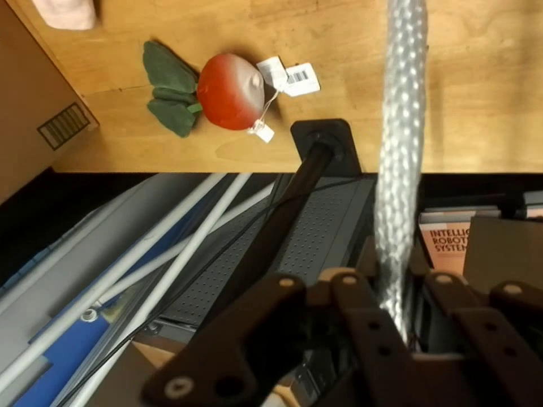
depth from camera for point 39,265 ~116 cm
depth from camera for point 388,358 ~8 cm
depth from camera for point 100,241 ~137 cm
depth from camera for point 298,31 ~43 cm
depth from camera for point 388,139 ~14 cm
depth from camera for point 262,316 ~11 cm
